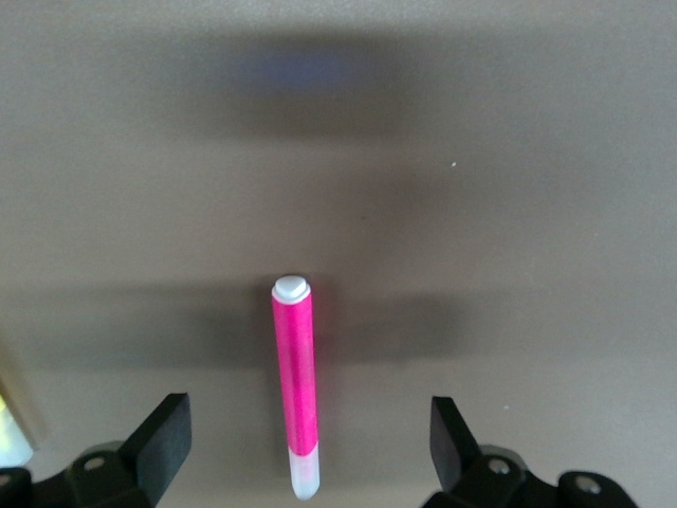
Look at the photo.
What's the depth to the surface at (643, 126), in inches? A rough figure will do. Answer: 6in.
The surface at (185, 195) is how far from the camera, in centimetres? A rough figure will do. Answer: 15cm.
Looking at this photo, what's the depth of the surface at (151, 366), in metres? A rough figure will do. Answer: 0.19m.
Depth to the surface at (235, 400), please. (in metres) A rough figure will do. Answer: 0.20m.
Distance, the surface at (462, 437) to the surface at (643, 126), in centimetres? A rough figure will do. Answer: 13cm.
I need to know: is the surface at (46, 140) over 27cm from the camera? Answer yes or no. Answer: No.
